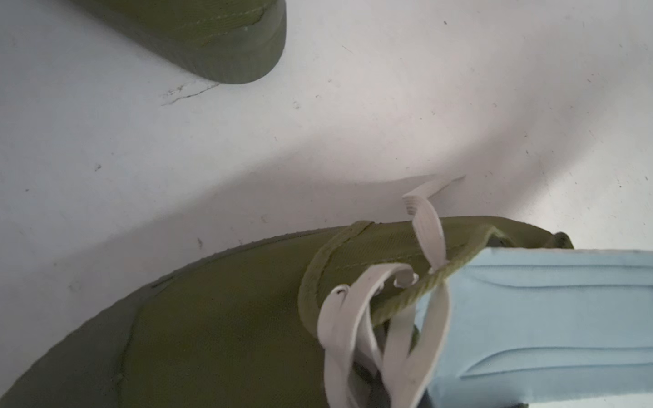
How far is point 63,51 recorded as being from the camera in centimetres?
17.6

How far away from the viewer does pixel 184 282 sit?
17.0cm

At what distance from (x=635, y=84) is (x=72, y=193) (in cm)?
47.6

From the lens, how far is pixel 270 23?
0.15 meters

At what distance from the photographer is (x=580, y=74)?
25.8 centimetres

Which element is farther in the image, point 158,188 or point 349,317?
point 158,188

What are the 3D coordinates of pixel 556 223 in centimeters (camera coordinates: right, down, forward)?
(19.3, 1.6, 23.1)

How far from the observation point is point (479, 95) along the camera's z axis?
231 millimetres

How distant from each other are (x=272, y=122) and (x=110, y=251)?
10.3 centimetres

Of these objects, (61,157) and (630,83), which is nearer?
(61,157)

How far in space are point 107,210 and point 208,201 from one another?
0.148ft

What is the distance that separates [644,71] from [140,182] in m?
0.47

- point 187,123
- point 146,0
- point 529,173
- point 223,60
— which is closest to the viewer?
point 146,0

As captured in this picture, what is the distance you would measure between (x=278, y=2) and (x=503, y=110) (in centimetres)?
19.2

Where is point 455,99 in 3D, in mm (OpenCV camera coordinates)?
(103, -77, 225)

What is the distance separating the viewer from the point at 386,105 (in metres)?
0.21

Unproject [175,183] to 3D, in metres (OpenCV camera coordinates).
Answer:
(-0.079, -0.011, 0.179)

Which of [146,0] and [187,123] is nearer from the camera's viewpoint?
[146,0]

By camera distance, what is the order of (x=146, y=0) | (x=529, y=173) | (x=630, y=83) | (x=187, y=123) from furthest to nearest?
1. (x=630, y=83)
2. (x=529, y=173)
3. (x=187, y=123)
4. (x=146, y=0)

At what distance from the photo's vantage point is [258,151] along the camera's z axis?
18.9 cm

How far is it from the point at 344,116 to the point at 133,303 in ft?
0.49

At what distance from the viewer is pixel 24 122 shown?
0.557 feet

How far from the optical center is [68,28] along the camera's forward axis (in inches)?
6.99
